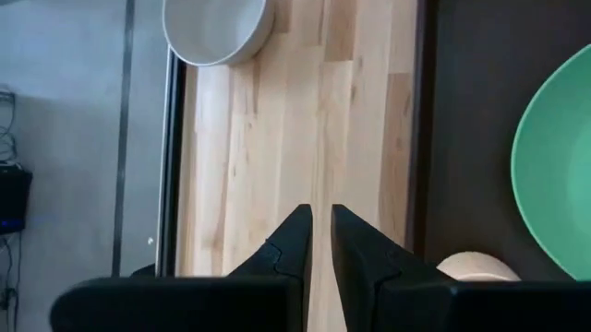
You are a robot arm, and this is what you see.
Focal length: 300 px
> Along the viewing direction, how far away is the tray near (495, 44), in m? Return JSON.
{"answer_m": 0.317}
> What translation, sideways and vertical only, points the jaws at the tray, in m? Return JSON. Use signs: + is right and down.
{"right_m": 0.201, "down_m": -0.072}
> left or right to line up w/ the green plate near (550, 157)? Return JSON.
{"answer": "right"}
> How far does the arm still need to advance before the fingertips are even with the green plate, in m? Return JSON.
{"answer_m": 0.178}
